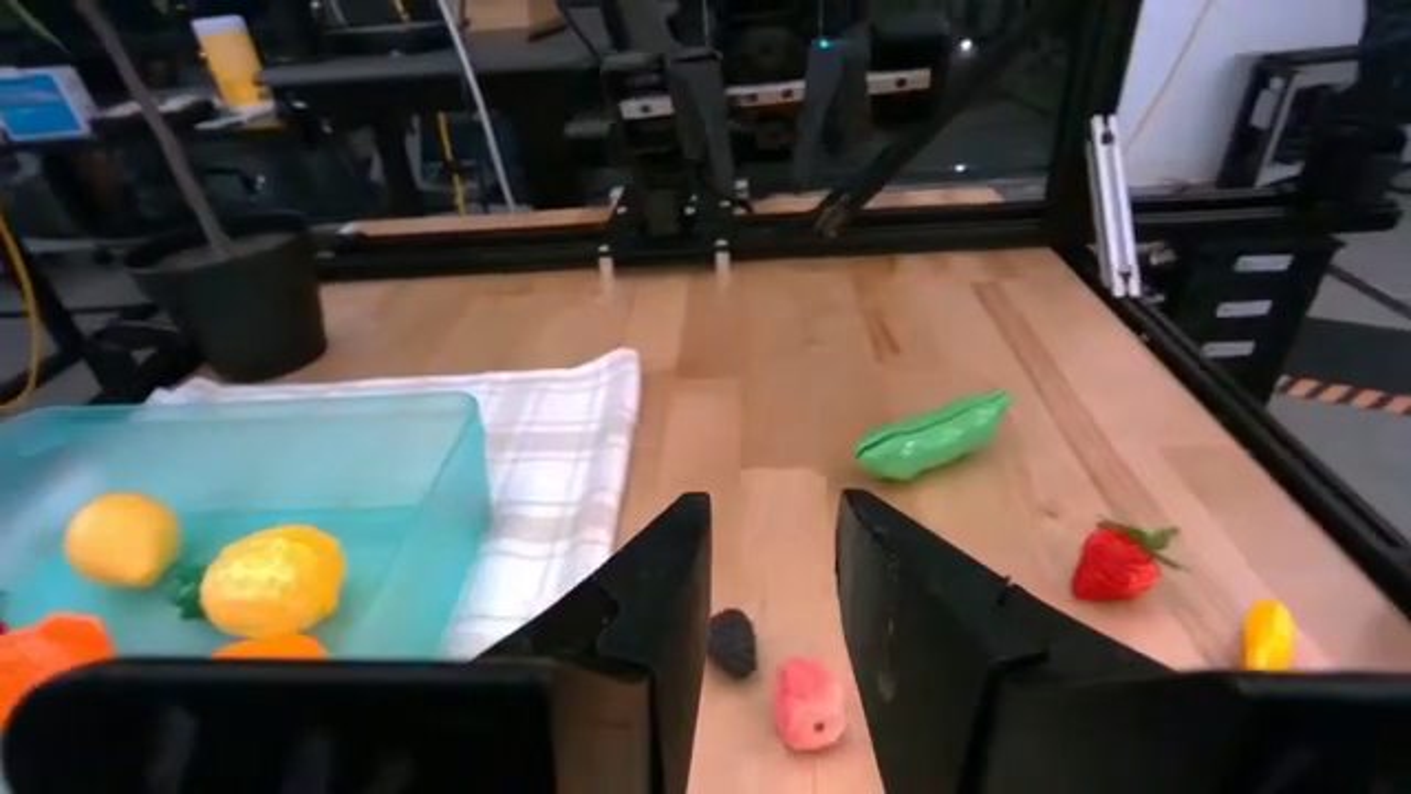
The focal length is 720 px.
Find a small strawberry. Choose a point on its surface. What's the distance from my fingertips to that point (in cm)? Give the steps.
Where the fingertips would meet: at (778, 529), depth: about 11.0 cm
Small strawberry: at (1118, 572), depth: about 29.9 cm
Forward = object depth - fingertip depth = 29.9 - 11.0 = 18.9 cm
Right of the fingertips: about 16.2 cm
Down from the fingertips: about 5.2 cm
Total distance = sqrt(forward^2 + right^2 + down^2) = sqrt(18.9^2 + 16.2^2 + 5.2^2) = 25.4 cm
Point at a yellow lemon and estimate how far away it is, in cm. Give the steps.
Position in the image: (124, 528)
Edge pixels: (118, 586), (127, 496)
Apparent size = sqrt((127 - 118)^2 + (586 - 496)^2) = 90 px
Real size: about 4.2 cm
Depth = focal length * real size / apparent size = 720 * 4.2 / 90 = 33.6 cm
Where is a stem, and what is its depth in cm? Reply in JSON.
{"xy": [223, 239], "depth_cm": 49.8}
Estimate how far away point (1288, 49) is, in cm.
287.4
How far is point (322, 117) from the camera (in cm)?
100.0
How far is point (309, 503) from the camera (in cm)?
39.5
